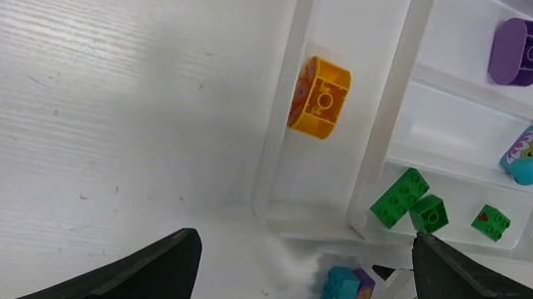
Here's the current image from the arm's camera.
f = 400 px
Would a robot be mistaken if it reported that the green lego located at [408, 190] appears left of the purple lego located at [520, 47] in the camera image?
Answer:
no
Which sideways nudge to the green lego located at [408, 190] is the risky one with the purple lego located at [520, 47] nearby, right or left from the camera's view?
Answer:
right
